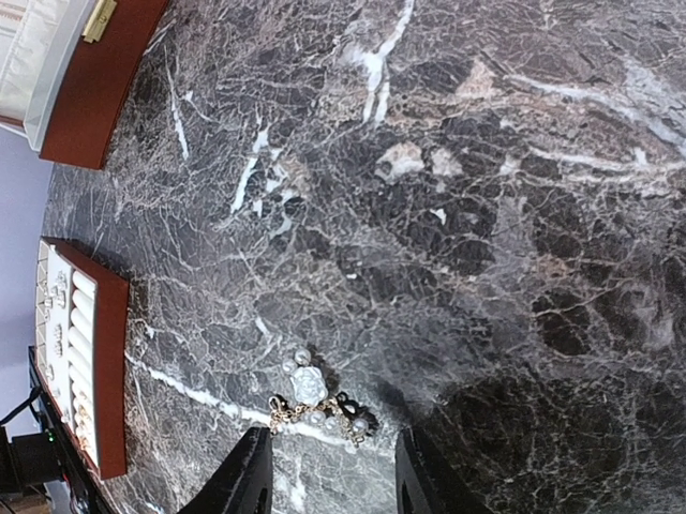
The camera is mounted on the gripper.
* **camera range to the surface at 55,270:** 0.256 m
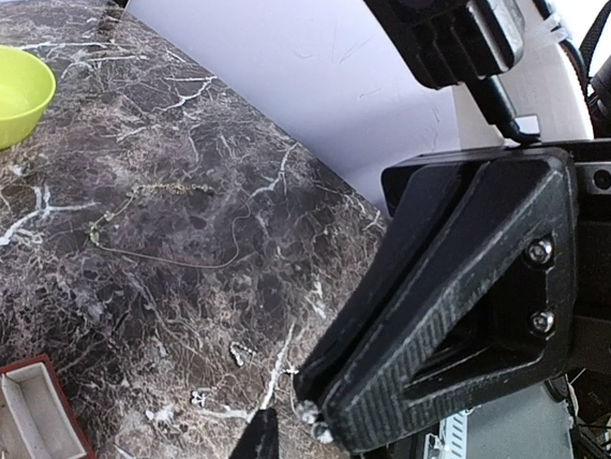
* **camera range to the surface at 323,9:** 0.527 m
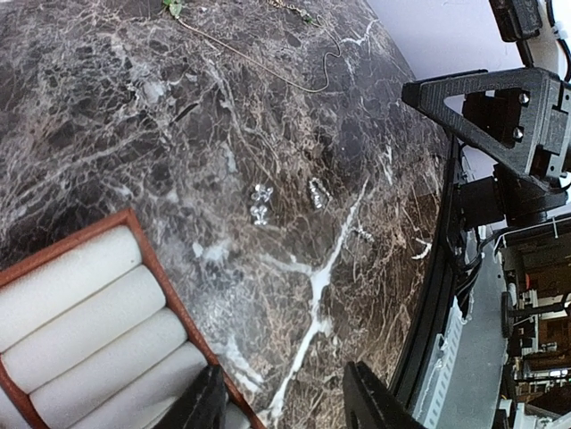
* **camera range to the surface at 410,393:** 0.220 m
